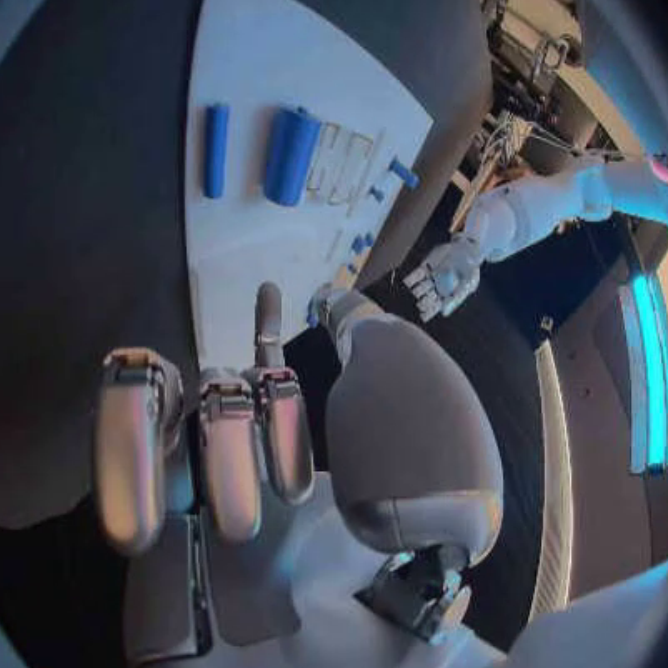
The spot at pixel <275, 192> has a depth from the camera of 16 centimetres.
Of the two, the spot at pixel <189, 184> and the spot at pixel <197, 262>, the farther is the spot at pixel <197, 262>.
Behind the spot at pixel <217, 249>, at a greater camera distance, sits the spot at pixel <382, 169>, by 12 centimetres.
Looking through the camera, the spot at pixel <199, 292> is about 18 centimetres away.
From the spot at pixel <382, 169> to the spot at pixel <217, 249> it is 25 centimetres.
